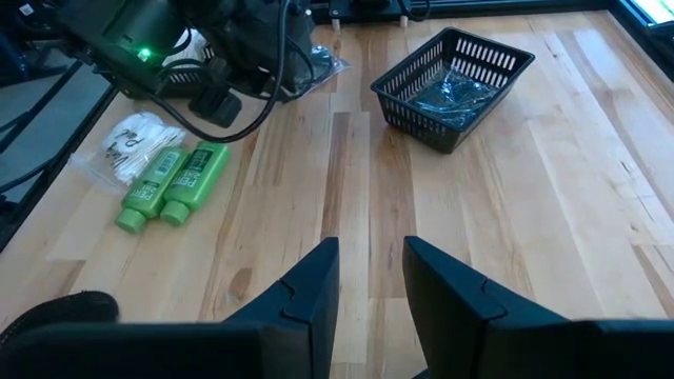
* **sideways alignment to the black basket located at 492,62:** 16.4 cm to the right
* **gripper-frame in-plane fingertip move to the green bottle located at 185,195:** 16.3 cm to the left; 6.4 cm down
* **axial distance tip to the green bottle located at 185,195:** 20.8 cm
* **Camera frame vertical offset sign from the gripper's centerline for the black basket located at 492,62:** Up
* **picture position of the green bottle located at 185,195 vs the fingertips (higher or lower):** Higher
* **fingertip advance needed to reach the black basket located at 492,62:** 33.4 cm
